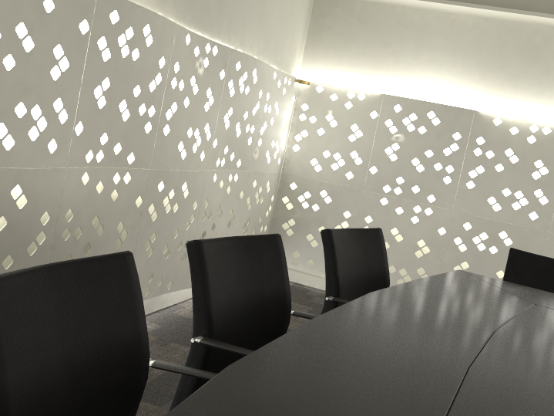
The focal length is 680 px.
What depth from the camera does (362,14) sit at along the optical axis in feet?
15.2

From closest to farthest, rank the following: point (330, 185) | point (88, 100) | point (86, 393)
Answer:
1. point (86, 393)
2. point (88, 100)
3. point (330, 185)

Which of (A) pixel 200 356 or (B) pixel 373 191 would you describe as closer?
(A) pixel 200 356

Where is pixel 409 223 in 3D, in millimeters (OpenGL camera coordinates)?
(870, -101, -4470)

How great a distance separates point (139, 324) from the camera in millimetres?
1341

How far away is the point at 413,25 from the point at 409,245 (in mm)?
1470

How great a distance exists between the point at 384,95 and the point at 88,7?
2488mm

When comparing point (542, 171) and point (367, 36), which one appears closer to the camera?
point (542, 171)

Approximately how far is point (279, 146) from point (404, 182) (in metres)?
0.87

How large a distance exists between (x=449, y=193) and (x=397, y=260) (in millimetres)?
553

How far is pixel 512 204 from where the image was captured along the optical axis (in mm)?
4227

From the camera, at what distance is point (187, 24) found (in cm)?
319

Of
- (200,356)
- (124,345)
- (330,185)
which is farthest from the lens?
(330,185)

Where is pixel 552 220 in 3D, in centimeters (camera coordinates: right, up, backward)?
(169, -8, -417)

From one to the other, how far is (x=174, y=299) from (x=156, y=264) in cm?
46

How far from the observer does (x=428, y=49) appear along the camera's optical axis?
4.50 metres

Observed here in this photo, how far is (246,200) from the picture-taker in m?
4.42

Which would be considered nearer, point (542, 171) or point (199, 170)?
point (199, 170)

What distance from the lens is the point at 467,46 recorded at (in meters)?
4.42

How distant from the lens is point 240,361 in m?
1.16

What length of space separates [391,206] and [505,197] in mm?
725

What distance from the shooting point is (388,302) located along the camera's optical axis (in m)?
1.83

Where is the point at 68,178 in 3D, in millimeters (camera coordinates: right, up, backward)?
(-765, 108, -2530)
